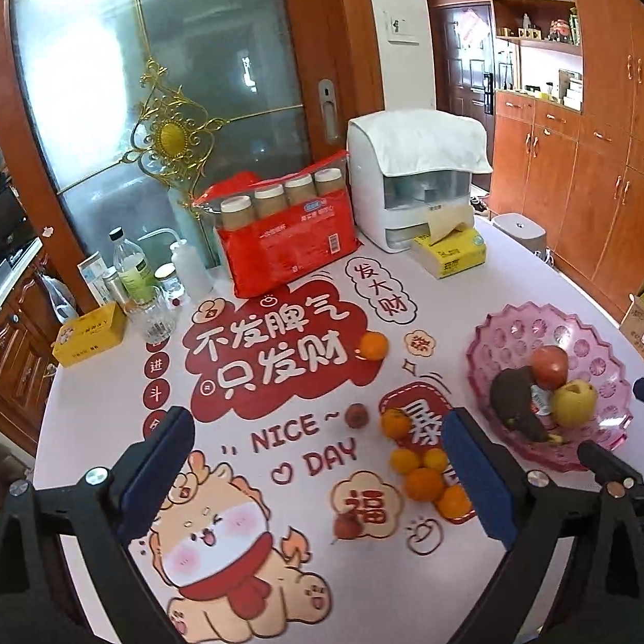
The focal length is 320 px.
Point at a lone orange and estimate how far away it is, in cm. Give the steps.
Location: (374, 346)
Edges: (367, 361), (379, 332)
Apparent size = √((379 − 367)² + (361 − 332)²) = 31 px
Physical size ≈ 4.6 cm
Depth = focal length × physical size / apparent size = 320 × 4.6 / 31 = 47.5 cm
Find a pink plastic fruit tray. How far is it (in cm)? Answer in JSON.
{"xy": [512, 324], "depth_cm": 41.9}
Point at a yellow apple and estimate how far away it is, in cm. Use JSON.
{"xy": [574, 401], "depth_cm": 29.7}
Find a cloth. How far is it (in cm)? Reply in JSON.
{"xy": [422, 143], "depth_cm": 50.5}
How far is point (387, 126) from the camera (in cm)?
49.2
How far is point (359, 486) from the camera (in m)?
0.344
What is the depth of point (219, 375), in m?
0.496
